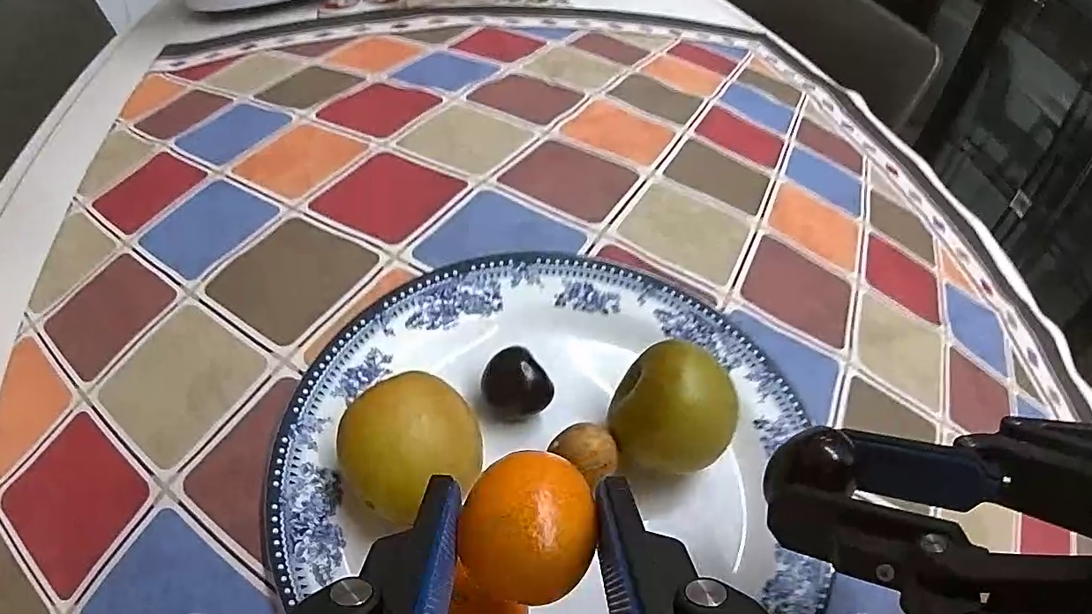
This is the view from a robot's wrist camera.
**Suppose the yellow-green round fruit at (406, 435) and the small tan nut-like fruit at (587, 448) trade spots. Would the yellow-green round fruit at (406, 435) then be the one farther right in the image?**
yes

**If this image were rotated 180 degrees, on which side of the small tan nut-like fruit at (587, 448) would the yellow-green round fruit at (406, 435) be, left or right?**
right

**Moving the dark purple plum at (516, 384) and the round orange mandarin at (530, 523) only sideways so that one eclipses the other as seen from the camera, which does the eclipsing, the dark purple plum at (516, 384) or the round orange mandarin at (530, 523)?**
the round orange mandarin

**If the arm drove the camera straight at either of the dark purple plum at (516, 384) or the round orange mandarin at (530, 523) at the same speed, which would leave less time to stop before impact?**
the round orange mandarin

